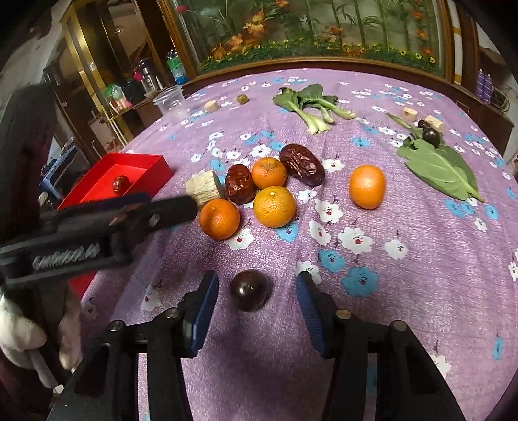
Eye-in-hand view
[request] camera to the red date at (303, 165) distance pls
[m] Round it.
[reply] Depth: 0.17 m.
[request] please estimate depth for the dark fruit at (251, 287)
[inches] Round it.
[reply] Close to 4 in.
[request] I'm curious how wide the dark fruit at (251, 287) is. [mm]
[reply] Just about 25 mm.
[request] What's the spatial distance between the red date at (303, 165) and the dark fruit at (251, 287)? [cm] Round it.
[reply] About 11 cm, straight-line.
